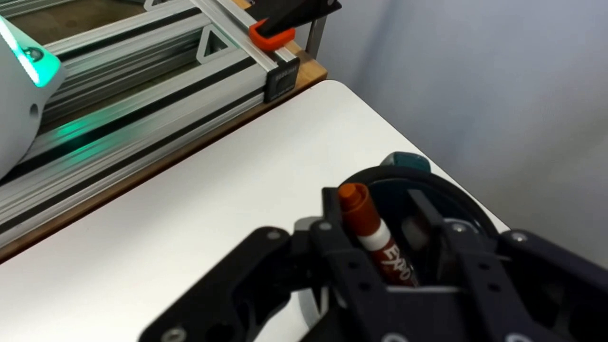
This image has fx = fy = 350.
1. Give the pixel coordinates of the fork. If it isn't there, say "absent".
absent
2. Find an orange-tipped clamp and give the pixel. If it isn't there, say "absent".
(273, 38)
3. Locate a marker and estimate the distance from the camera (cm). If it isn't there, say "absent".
(375, 232), 16.5 centimeters
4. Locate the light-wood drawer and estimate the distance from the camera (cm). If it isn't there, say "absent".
absent
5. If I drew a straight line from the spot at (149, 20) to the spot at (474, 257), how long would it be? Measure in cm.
30.7
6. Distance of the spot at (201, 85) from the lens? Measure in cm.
27.2
